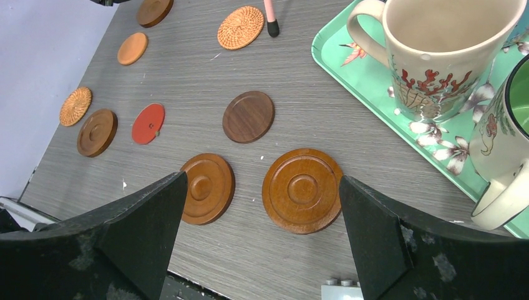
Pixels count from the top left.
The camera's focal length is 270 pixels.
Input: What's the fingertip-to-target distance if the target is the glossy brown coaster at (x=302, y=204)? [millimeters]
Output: The gap is 202 mm.
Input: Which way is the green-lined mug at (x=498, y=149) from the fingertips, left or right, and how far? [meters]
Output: About 0.193 m right.
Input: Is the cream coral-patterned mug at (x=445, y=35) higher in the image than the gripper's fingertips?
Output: Yes.
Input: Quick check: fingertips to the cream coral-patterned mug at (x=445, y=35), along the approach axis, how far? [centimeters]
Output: It's 18.1 cm.
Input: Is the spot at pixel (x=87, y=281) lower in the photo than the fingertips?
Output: Yes.
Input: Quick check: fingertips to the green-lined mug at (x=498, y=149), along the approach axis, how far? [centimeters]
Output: The green-lined mug at (x=498, y=149): 5.8 cm.
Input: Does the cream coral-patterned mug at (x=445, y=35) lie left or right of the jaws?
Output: Right, I think.
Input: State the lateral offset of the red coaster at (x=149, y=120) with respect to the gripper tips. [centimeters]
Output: 22.5 cm left.
